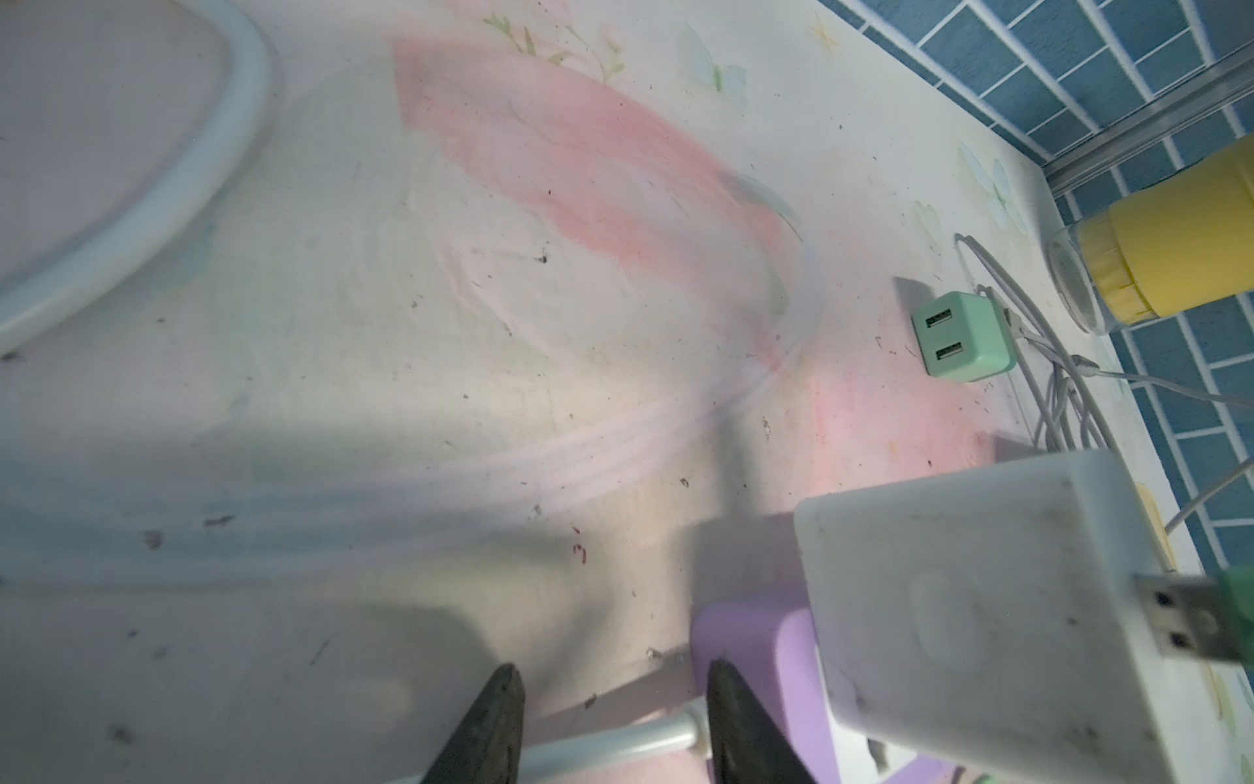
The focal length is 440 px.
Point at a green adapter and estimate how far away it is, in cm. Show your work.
Position in the image: (960, 325)
Endpoints: (921, 349), (1006, 323)
Size in the image = sqrt((1006 - 921)**2 + (349 - 323)**2) = 89 px
Actual size ~ 4.7 cm
Distance = focal length * actual size / size in the image = 440 * 4.7 / 89 = 23.2 cm
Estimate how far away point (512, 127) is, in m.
0.139
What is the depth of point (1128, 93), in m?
0.449
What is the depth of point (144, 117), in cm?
9.1
